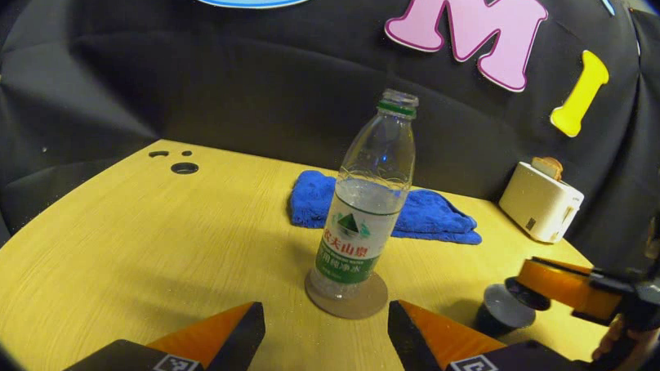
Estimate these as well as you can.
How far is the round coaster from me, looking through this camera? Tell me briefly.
Around 10.9 inches.

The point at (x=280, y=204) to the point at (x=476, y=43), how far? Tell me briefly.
Just about 20.7 inches.

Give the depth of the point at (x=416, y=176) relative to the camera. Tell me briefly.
Estimated at 23.1 inches.

